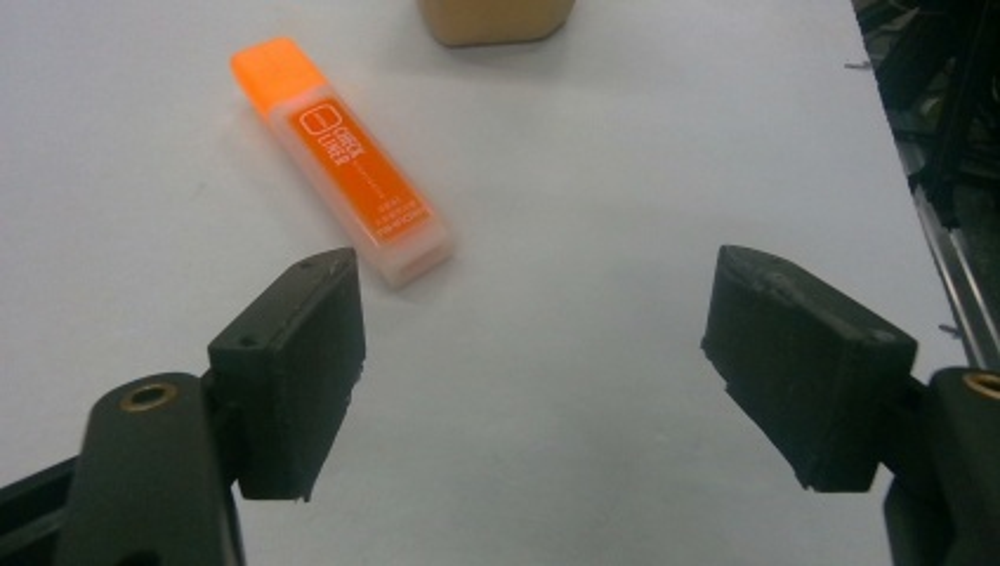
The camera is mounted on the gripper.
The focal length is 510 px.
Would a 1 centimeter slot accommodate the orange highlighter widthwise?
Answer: no
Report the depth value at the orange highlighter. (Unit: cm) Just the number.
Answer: 15.1
